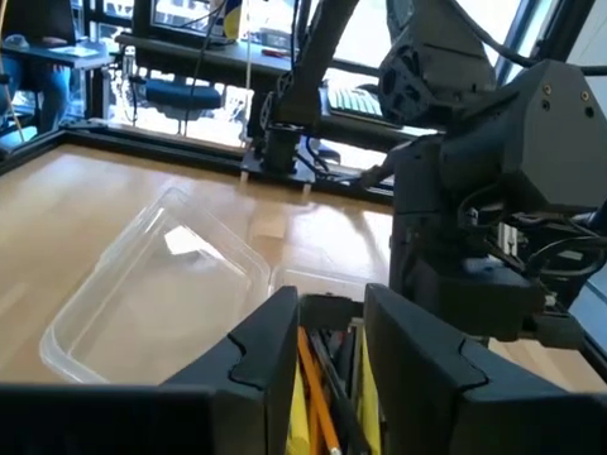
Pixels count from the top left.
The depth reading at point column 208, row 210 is 56.9 cm.
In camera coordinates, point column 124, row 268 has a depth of 40.9 cm.
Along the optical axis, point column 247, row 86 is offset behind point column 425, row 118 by 72.3 cm.
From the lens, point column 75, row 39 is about 201.6 cm away.
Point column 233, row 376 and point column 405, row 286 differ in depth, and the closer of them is point column 233, row 376.
